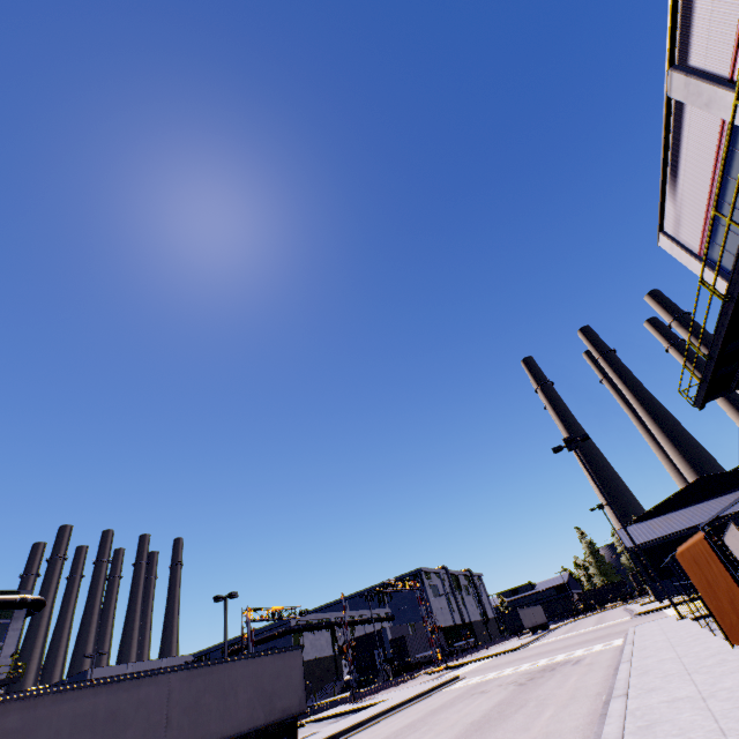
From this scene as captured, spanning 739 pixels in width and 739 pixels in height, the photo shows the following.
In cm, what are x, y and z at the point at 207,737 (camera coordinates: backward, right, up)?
(-1466, -644, -1460)

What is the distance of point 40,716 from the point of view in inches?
452

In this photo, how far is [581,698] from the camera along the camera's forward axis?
10.0 m

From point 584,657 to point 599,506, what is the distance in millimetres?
28641

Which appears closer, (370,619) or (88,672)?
(370,619)

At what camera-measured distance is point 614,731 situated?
225 inches

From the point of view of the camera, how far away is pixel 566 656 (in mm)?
20203

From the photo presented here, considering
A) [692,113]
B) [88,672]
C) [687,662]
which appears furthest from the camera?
[88,672]

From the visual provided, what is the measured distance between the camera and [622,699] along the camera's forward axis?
7.35 metres

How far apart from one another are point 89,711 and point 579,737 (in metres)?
15.1

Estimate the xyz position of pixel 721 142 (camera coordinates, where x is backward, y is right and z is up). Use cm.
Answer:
(-1267, 1206, 778)

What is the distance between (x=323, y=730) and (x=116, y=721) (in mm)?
9041

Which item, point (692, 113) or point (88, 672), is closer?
point (692, 113)

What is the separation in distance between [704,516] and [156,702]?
52.2 meters

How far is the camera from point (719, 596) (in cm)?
738

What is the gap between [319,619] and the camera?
6166cm

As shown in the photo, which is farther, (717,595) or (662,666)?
(662,666)

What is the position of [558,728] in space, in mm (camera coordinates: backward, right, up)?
(-7992, 4084, -7755)

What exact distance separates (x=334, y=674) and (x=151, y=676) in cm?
5779

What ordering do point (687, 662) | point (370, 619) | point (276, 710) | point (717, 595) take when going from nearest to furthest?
1. point (717, 595)
2. point (687, 662)
3. point (276, 710)
4. point (370, 619)

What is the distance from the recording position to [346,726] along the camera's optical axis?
51.3 ft

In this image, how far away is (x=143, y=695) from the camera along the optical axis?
1374 cm

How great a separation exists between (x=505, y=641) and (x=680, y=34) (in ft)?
264
